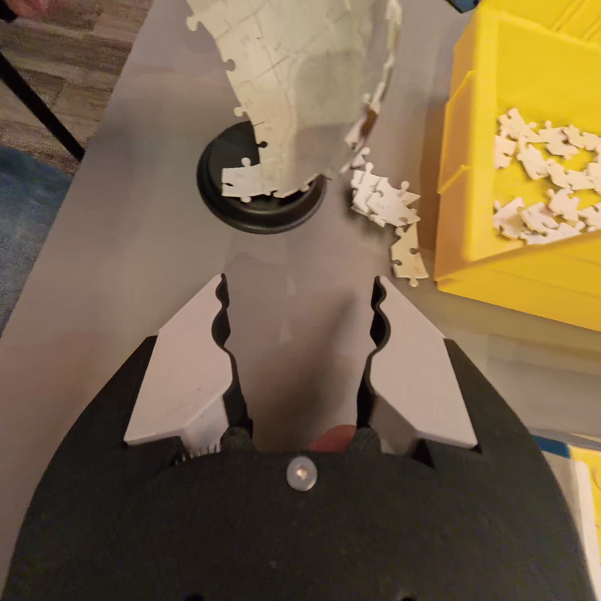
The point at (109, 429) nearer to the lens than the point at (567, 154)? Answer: yes
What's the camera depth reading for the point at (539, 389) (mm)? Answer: 165 mm
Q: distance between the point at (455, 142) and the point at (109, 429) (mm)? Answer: 217 mm
